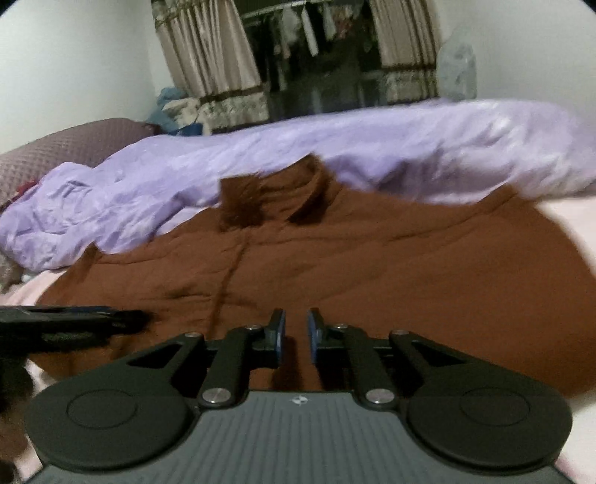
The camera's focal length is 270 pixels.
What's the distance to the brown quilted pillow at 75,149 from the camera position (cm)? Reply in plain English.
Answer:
Relative to the camera, the brown quilted pillow at 75,149 sits at a depth of 116 centimetres.
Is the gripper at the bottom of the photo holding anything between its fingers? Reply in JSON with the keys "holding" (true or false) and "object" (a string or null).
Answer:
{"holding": false, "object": null}
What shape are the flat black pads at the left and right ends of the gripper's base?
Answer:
Round
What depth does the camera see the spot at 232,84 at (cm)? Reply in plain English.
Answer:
The distance from the camera to the spot at 232,84 is 202 centimetres.
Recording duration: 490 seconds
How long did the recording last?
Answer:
The recording lasted 490 seconds.
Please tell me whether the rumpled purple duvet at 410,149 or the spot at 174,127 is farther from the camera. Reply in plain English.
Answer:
Depth comparison of the rumpled purple duvet at 410,149 and the spot at 174,127: the farther is the spot at 174,127.
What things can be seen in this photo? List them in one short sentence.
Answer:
There is a brown garment, a purple duvet, a quilted pillow, curtains, hanging clothes and a black and grey gripper on or around a bed.
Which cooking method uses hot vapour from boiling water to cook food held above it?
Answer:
Steaming
